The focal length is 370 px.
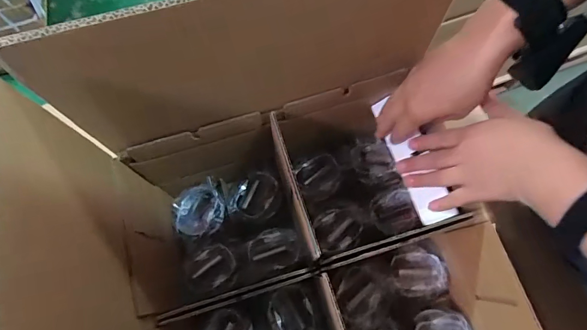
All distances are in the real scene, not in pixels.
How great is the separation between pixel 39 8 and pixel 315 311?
133.9 cm

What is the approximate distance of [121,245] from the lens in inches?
14.41

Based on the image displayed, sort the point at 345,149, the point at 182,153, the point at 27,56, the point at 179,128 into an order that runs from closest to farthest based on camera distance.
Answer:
the point at 27,56 → the point at 179,128 → the point at 182,153 → the point at 345,149

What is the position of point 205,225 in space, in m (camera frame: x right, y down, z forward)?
(-0.127, 0.088, 0.541)

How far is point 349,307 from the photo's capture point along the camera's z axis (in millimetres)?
503

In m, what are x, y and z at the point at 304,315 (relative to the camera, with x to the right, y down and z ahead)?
(0.014, 0.200, 0.493)

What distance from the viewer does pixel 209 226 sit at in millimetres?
559

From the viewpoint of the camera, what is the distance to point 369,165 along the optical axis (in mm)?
565

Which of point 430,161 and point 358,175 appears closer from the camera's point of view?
point 430,161

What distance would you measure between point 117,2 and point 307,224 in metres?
1.45

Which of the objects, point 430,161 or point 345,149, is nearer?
point 430,161

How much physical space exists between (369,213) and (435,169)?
0.14m

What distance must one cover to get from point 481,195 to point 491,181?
0.061ft

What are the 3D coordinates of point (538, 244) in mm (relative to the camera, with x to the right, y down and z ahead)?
(244, 80, 370)

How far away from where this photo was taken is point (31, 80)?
0.28 meters

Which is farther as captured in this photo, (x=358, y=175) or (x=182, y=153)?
(x=358, y=175)

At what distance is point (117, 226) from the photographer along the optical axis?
1.236 ft

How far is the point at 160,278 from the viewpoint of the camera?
20.37 inches

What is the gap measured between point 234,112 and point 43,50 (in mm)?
190

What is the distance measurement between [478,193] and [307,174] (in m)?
0.25

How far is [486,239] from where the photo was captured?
15.09 inches

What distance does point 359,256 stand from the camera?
1.214ft

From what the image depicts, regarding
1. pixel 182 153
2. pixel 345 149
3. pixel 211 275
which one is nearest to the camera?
pixel 182 153
